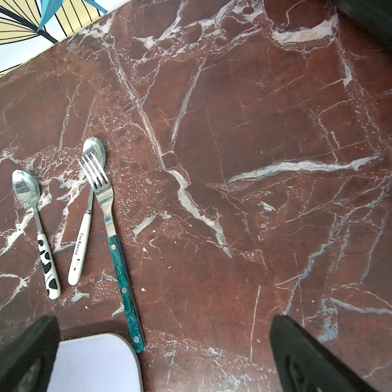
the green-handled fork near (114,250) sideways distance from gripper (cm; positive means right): -5.7
